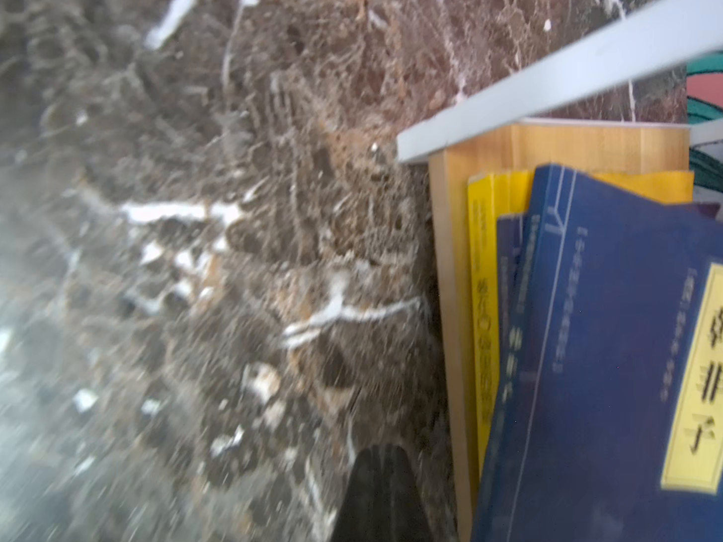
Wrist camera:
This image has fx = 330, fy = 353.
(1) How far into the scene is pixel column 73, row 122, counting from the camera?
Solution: 11.5 cm
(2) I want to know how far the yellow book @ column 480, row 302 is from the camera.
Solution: 13.4 cm
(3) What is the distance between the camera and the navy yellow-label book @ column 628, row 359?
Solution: 12.5 cm
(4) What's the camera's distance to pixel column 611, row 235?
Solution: 12.0 cm
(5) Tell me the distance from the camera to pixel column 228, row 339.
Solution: 13.8 cm
